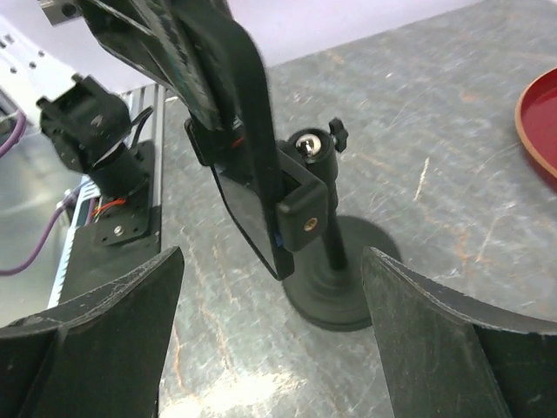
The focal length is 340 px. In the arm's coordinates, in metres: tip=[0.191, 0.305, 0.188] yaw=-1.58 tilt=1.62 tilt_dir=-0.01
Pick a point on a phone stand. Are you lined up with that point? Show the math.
Phone stand: pixel (324, 289)
Spot straight below the gripper: (310, 380)
Error right in the image ≈ 0.019 m
Error up in the image ≈ 0.071 m
Image right, in the arm's axes = (cos(yaw), sin(yaw)) = (cos(-1.58), sin(-1.58)) = (-0.009, -1.000)
Image up, in the arm's axes = (-sin(yaw), cos(yaw)) = (1.000, -0.009)
Move = error right × image right + error up × image up = 0.019 × (-0.009, -1.000) + 0.071 × (1.000, -0.009) = (0.071, -0.020) m
New position = tip + move = (0.191, 0.305) + (0.071, -0.020) = (0.262, 0.285) m
Length of the move = √(0.071² + (-0.020)²) = 0.074 m
Lined up (within 0.02 m)? 0.074 ≥ 0.02, so no
